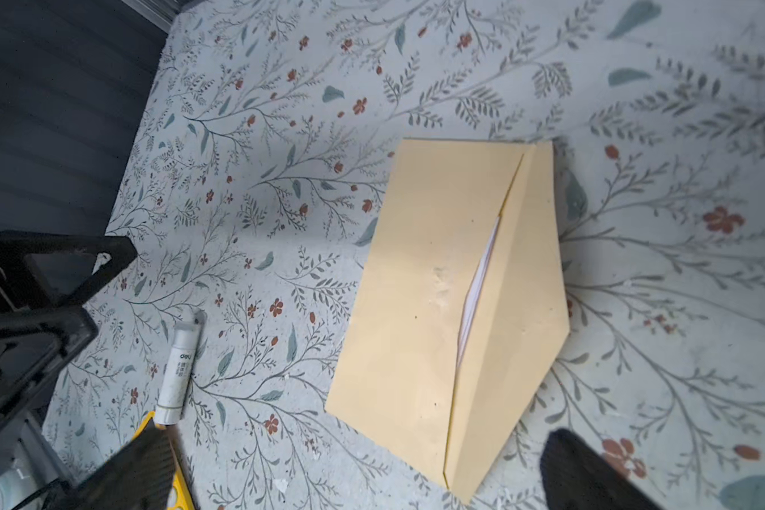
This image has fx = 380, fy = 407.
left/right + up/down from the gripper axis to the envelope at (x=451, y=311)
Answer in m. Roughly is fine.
The in-plane displacement from the gripper axis to the envelope at (x=451, y=311) amounts to 0.07 meters right and 0.08 meters down.

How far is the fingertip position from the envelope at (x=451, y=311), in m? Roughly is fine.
It's 0.18 meters.

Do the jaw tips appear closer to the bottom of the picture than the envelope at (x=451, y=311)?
Yes.

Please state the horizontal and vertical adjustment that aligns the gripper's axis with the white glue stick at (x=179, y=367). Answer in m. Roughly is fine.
It's 0.18 meters left and 0.21 meters down in the gripper's frame.

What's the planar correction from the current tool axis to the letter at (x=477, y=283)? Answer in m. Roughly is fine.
The alignment correction needed for the letter at (x=477, y=283) in the gripper's frame is 0.08 meters right and 0.06 meters down.

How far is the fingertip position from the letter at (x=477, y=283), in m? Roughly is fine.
It's 0.19 meters.

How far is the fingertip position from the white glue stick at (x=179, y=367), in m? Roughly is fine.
It's 0.37 meters.

